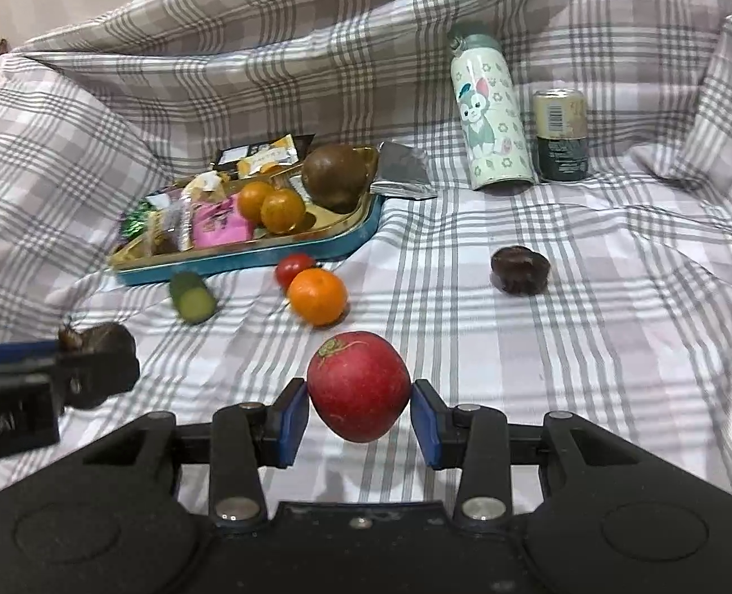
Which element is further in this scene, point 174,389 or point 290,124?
point 290,124

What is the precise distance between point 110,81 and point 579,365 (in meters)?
0.635

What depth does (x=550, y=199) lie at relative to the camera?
36.8cm

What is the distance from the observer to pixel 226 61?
420 millimetres

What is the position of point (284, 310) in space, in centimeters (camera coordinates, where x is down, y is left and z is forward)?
(1.1, 6.4, 32.6)

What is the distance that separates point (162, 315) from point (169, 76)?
31.0 cm

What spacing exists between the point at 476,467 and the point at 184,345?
0.298 metres

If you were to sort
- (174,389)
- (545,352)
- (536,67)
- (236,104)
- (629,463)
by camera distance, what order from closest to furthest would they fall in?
(629,463) → (545,352) → (174,389) → (536,67) → (236,104)

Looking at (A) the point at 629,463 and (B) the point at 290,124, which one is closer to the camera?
(A) the point at 629,463

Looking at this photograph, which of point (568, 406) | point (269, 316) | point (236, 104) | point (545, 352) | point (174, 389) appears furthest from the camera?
point (236, 104)

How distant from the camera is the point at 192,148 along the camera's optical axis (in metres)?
0.538

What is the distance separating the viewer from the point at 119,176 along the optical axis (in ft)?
1.603

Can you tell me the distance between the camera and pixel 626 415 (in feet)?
0.629

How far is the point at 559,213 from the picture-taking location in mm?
336

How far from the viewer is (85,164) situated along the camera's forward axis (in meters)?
0.448

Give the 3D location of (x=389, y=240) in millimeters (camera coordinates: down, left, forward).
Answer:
(-48, -20, 354)

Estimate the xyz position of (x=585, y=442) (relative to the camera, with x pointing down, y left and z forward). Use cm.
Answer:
(3.2, -4.8, 7.9)

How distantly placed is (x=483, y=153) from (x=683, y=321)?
247 millimetres

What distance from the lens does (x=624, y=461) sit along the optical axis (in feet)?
0.222

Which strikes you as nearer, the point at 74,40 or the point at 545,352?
the point at 545,352

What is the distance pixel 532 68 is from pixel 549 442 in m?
0.451

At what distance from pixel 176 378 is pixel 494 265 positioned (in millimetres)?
249

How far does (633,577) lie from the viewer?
37 mm
